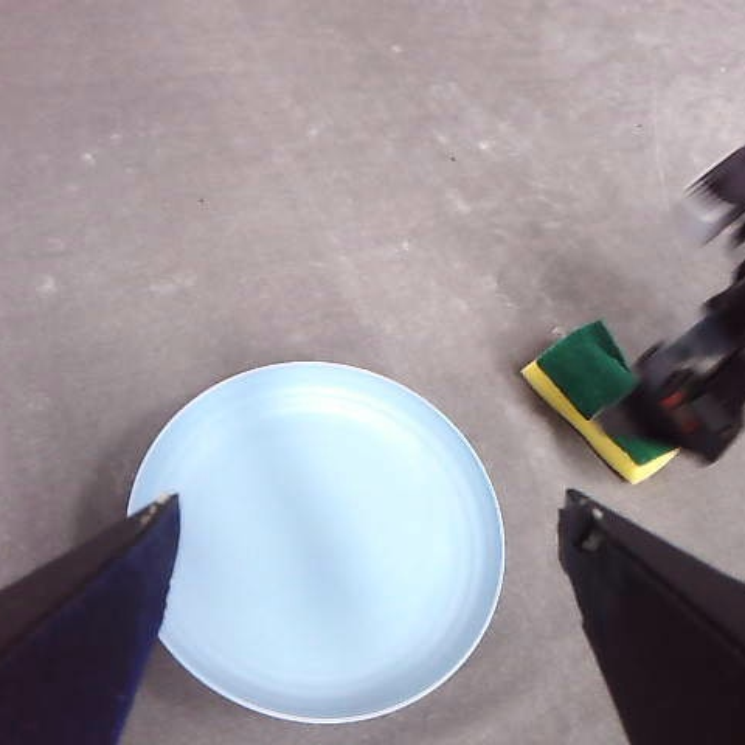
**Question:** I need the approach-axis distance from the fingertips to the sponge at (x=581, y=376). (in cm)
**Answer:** 32.6 centimeters

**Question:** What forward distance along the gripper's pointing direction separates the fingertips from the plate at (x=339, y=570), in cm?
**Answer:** 20.9 centimeters

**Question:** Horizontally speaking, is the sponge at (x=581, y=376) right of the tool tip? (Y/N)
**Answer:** Y

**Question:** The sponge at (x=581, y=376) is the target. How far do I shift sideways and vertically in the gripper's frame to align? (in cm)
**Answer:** 14.0 centimeters to the right; 9.5 centimeters down

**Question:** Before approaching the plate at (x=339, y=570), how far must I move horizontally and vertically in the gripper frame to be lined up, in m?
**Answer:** 0.017 meters to the left; 0.165 meters down

